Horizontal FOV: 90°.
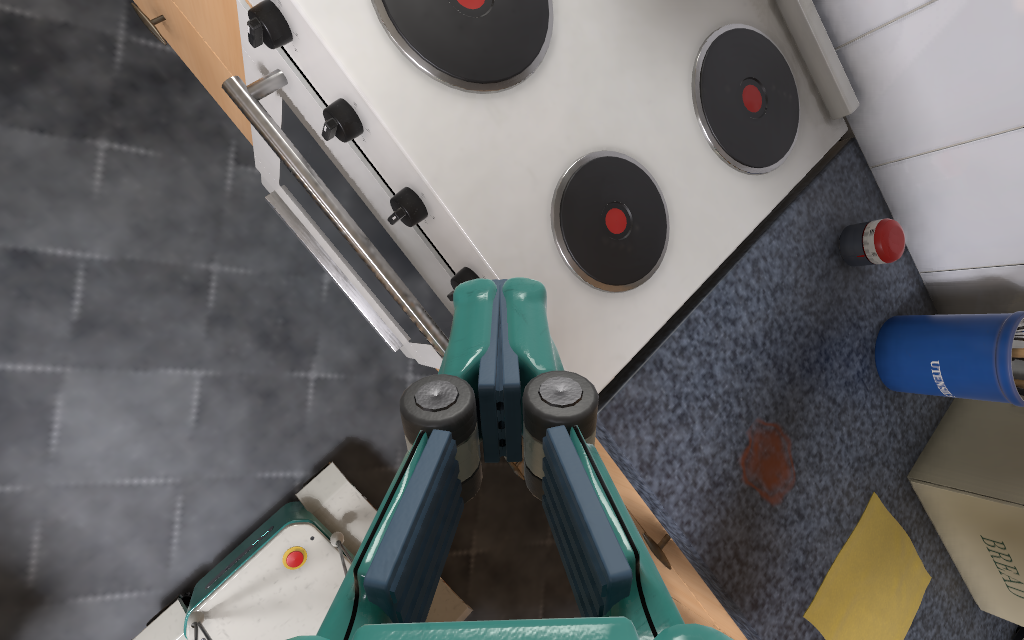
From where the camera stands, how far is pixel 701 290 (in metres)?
0.663

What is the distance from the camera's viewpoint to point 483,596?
148.3 centimetres

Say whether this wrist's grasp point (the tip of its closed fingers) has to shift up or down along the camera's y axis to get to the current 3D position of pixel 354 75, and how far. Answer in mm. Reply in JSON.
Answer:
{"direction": "up", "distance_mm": 227}

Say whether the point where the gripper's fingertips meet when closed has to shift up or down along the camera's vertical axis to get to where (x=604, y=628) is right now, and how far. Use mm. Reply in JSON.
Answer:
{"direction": "down", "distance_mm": 28}

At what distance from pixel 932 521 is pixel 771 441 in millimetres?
394

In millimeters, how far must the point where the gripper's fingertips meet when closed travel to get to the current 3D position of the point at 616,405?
472

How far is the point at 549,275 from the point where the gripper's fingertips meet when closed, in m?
0.416

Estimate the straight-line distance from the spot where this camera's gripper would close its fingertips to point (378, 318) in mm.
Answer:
1082

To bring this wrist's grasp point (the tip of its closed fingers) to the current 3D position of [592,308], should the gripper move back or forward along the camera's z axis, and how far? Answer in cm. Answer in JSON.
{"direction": "forward", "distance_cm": 43.3}

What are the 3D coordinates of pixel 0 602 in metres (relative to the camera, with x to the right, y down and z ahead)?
(-1.038, 0.573, 1.044)

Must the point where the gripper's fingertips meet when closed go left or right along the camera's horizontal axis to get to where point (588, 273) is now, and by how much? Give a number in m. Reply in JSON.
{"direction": "right", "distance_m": 0.086}

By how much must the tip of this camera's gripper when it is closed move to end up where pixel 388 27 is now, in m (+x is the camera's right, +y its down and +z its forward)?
(-0.111, -0.276, 0.338)

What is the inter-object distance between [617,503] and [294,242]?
1340 mm

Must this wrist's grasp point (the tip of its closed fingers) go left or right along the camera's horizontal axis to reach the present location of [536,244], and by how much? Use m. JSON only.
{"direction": "right", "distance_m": 0.029}

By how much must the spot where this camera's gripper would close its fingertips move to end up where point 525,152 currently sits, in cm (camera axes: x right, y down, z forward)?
(1.7, -18.1, 40.0)

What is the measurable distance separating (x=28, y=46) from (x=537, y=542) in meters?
1.722

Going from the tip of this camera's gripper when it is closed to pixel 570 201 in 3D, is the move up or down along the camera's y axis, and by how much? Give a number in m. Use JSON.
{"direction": "up", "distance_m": 0.133}

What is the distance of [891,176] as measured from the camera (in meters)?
0.769

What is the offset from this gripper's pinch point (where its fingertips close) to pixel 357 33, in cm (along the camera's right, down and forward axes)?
(-13.7, -26.6, 33.0)

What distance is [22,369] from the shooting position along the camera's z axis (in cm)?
106.3
